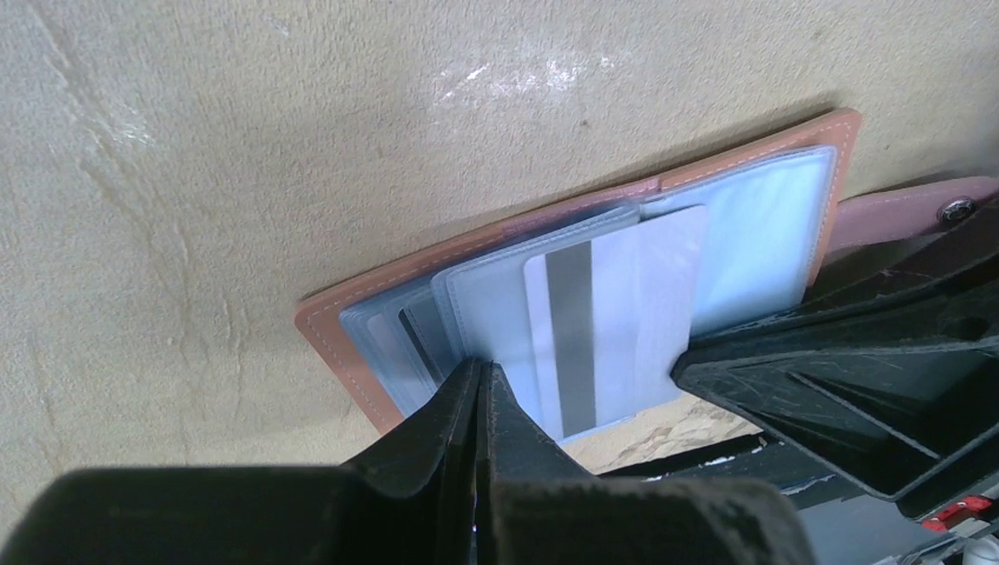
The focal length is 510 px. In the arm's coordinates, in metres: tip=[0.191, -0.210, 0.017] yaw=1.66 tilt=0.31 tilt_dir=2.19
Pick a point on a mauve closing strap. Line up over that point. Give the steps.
Mauve closing strap: at (897, 214)
Spot straight below the gripper: (469, 337)
Error right in the image ≈ 0.149 m
Error up in the image ≈ 0.026 m
Image right, in the arm's axes = (cos(yaw), sin(yaw)) = (cos(1.66), sin(1.66)) = (-0.089, 0.996)
Image up, in the arm's axes = (-sin(yaw), cos(yaw)) = (-0.996, -0.089)
Move = error right × image right + error up × image up = 0.149 × (-0.089, 0.996) + 0.026 × (-0.996, -0.089) = (-0.039, 0.146) m
New position = tip + move = (0.191, -0.210) + (-0.039, 0.146) = (0.152, -0.064) m
Distance to move = √((-0.039)² + 0.146²) = 0.151 m
Lined up already (within 0.02 m)? 0.151 ≥ 0.02, so no
